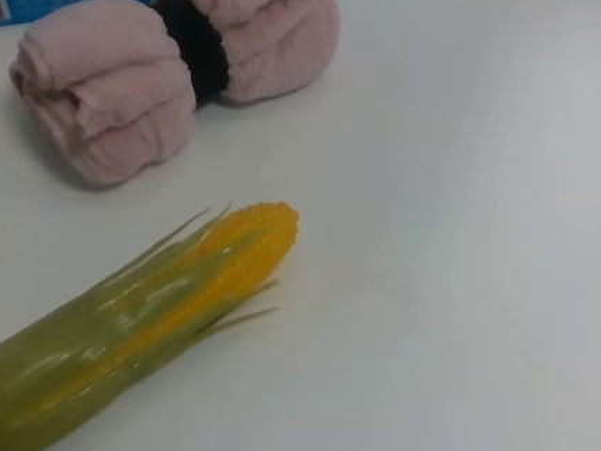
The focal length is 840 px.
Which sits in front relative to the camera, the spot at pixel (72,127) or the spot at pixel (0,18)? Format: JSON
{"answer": "spot at pixel (72,127)"}
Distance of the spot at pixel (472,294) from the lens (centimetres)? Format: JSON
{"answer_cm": 43}
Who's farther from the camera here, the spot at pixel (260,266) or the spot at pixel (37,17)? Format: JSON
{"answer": "spot at pixel (37,17)"}
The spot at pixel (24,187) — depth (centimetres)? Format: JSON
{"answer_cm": 47}
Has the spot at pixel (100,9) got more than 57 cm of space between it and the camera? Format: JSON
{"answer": false}
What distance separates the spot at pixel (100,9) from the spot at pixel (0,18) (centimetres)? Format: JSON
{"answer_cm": 14}
